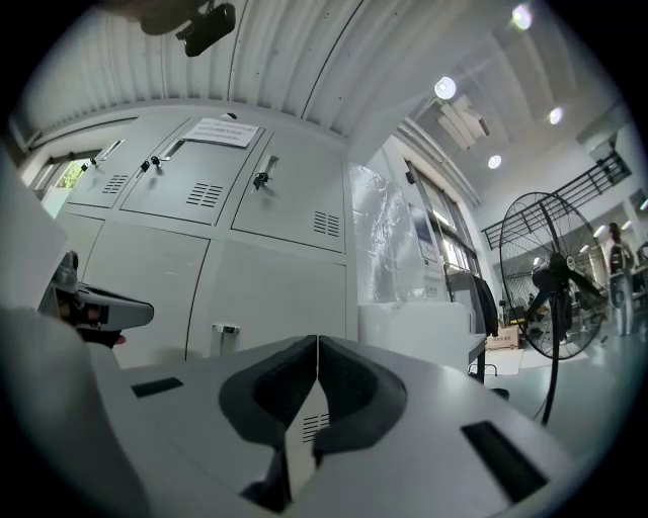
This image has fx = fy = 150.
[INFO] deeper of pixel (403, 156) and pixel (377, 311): Pixel (403, 156).
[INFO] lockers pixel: (272, 212)
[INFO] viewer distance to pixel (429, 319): 39.9 cm.
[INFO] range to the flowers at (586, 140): Not in frame.
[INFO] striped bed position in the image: Not found.
